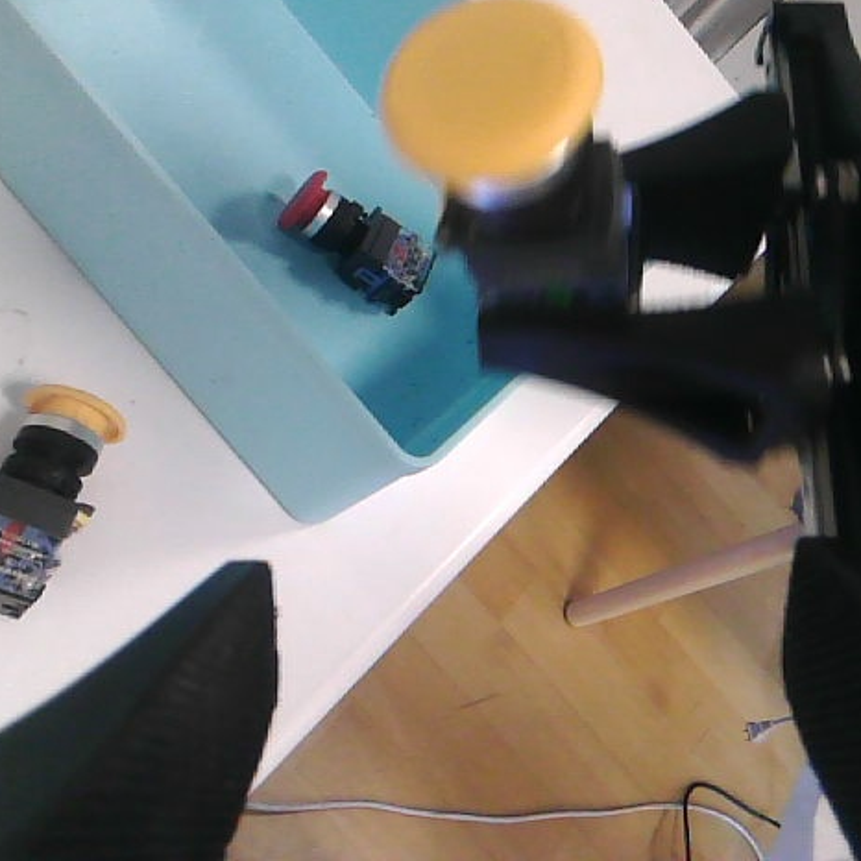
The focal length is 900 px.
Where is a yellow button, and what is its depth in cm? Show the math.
Location: (494, 85)
Edges: (417, 165), (569, 13)
Apparent size = √((569 - 417)² + (165 - 13)²) = 215 px
Actual size ≈ 3.6 cm
Distance = focal length · actual size / apparent size = 900 · 3.6 / 215 = 15.1 cm
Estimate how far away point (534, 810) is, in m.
1.32
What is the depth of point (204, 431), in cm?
39.8
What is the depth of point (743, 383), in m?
0.18
